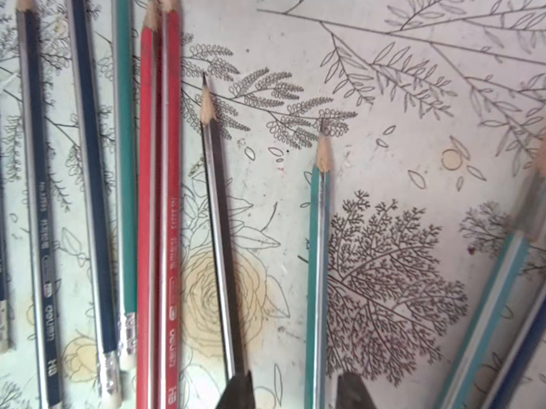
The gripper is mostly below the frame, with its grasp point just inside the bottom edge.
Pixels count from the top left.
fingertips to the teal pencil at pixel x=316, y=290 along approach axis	4.6 cm
